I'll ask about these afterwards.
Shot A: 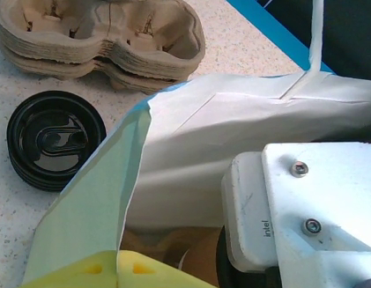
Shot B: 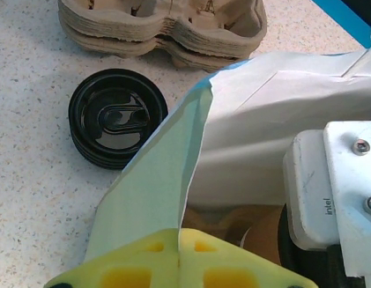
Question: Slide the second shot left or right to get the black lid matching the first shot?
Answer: left

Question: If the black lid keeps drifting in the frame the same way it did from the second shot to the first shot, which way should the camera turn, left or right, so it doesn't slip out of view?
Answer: left

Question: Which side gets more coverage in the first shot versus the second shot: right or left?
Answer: right

